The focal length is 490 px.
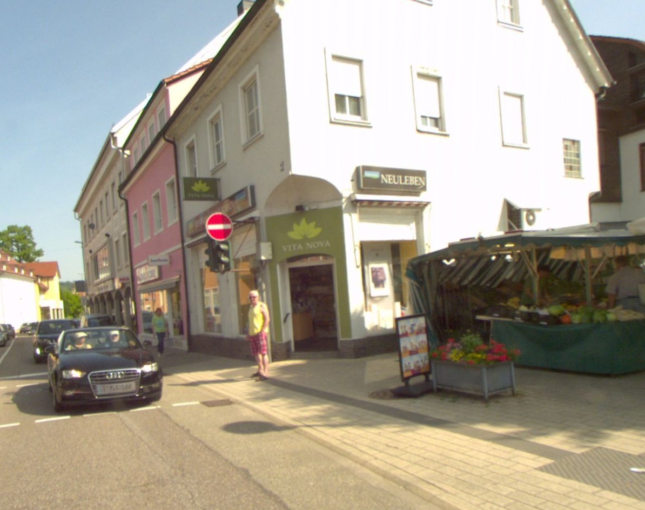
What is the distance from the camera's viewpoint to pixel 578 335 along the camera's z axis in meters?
7.93

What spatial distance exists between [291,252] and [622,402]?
21.9 ft

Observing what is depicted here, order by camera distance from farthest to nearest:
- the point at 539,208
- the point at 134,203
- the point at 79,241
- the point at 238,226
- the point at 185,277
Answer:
1. the point at 79,241
2. the point at 134,203
3. the point at 185,277
4. the point at 539,208
5. the point at 238,226

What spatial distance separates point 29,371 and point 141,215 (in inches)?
367

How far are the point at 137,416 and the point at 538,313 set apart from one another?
7784mm

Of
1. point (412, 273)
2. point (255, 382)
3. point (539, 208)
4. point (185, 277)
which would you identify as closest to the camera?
point (255, 382)

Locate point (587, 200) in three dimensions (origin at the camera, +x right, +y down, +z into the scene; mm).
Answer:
(7914, -1565, 16938)

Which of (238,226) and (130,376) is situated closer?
(130,376)

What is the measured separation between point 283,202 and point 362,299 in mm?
3040

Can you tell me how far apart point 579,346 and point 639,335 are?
782mm

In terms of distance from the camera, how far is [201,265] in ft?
51.8

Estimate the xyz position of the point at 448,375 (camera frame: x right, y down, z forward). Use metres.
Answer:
(1.68, 1.69, 7.04)

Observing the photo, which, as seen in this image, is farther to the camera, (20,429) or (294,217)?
(294,217)

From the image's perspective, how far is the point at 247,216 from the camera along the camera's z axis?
12.2m

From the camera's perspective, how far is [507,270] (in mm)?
12604

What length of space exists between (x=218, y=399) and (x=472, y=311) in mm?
6114

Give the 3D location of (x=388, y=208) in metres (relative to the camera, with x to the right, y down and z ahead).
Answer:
(1.36, -1.01, 11.73)

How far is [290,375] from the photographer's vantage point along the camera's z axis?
10138mm

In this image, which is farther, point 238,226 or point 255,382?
point 238,226

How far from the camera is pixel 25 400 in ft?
30.3

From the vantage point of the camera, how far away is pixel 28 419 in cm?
738

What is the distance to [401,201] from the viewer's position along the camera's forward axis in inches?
475

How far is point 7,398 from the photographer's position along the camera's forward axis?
31.0ft
